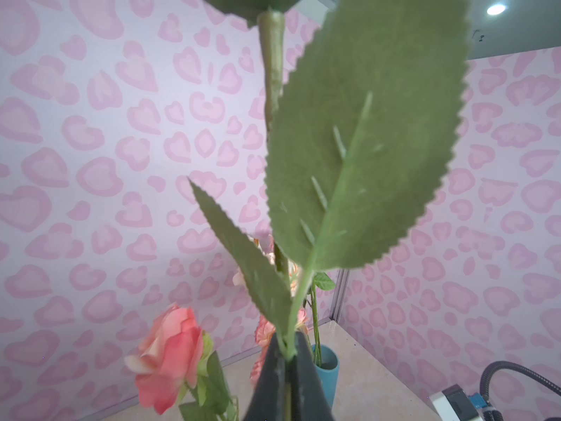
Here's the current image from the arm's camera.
I'd like the distance from the camera to the spot at column 257, row 169.
(a) 0.369 meters
(b) 0.654 meters
b
Estimate the true distance between the spot at column 560, row 245 and the spot at column 464, row 360.
(a) 0.376 meters
(b) 0.687 meters
a
what depth is the spot at column 228, row 397 at
(a) 0.345 meters
(b) 0.228 meters
b
Find the depth of the spot at column 560, row 245.
(a) 0.126 meters
(b) 0.518 meters
(c) 0.202 meters
(d) 0.324 meters
b
The spot at column 257, row 169 from the spot at column 114, row 139, distance?
(a) 0.509 meters
(b) 0.320 meters
b
How far is the spot at column 114, row 139 from me, looking through this camera?
(a) 0.463 meters
(b) 1.543 meters
(c) 0.845 meters
(d) 2.818 meters
a
What depth would a depth sensor at the camera report for the spot at column 464, row 360?
(a) 0.666 meters
(b) 0.159 meters
(c) 0.325 meters
(d) 1.363 meters
a
